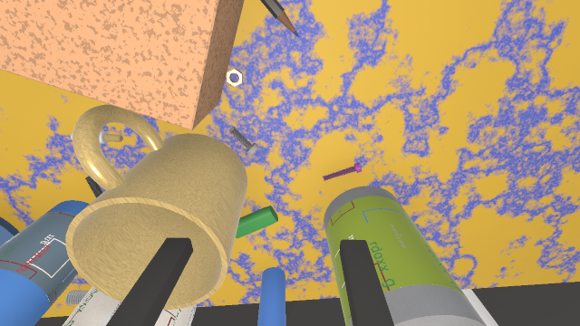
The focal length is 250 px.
How far from the spot at (459,233) is the bottle at (396,261)?
[A] 14.0 cm
[B] 7.0 cm
[C] 27.8 cm

[A]

the USB stick at (256,221) or the box at (125,51) nearer to camera
[A] the box
[B] the USB stick

[A]

Please give distance of the nut at (230,80) from the cylinder at (272,298).
[A] 9.2 cm
[B] 18.4 cm
[C] 36.7 cm

[B]

